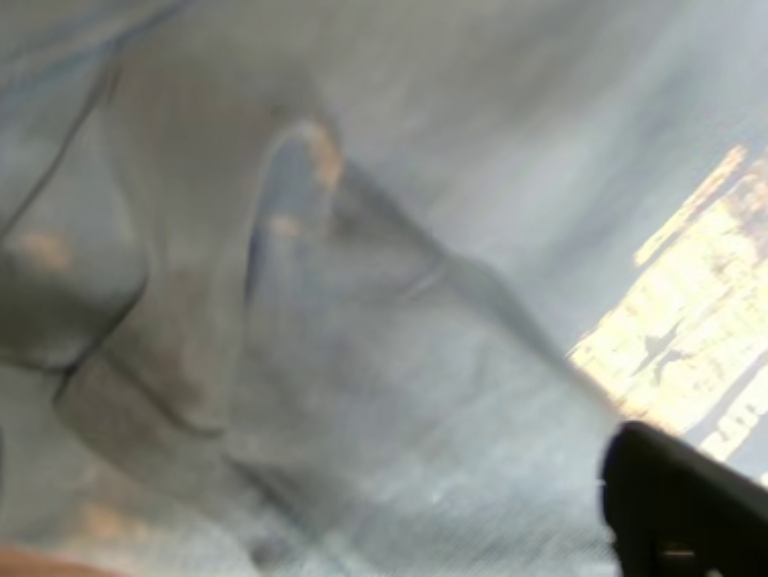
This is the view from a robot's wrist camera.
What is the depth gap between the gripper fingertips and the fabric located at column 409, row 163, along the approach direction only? 75 mm
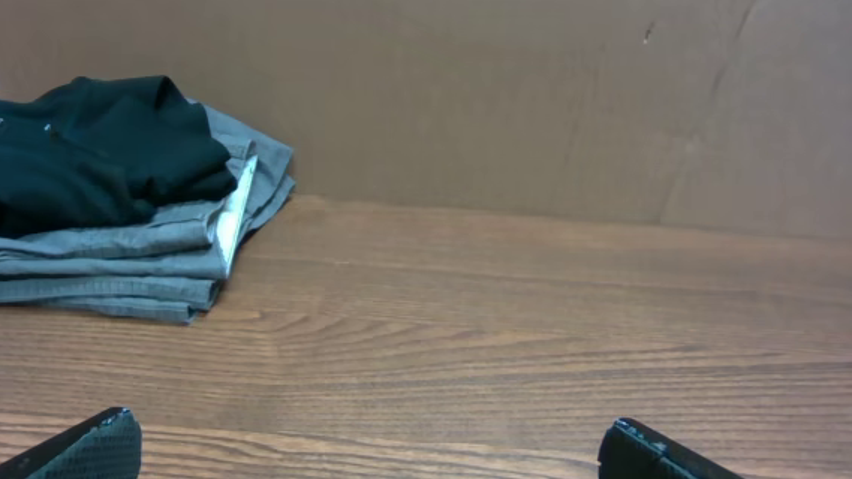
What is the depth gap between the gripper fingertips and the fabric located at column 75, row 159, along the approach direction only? 315 mm
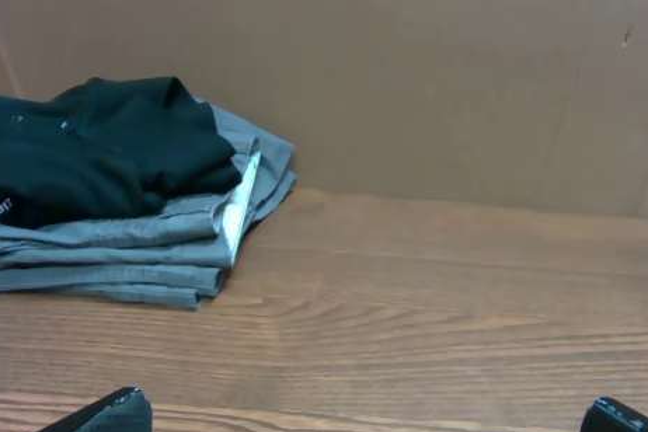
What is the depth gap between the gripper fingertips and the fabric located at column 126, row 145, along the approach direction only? 344 mm
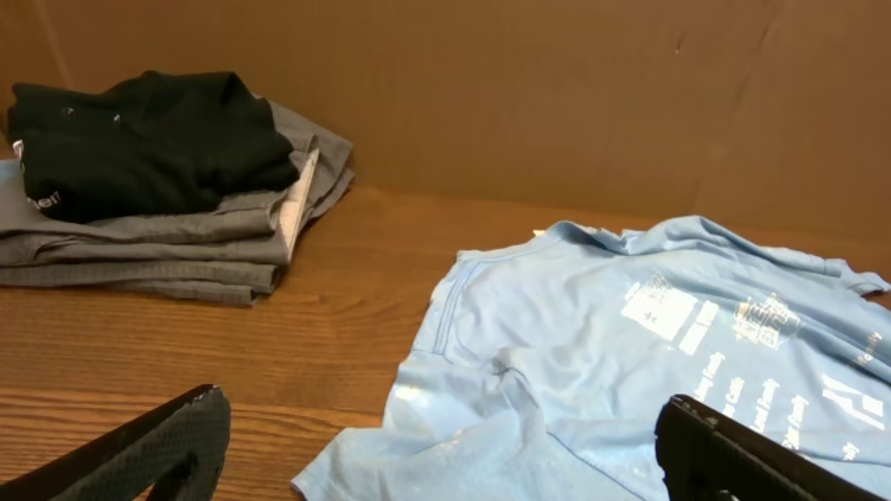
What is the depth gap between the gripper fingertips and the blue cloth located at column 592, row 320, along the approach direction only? 270 mm
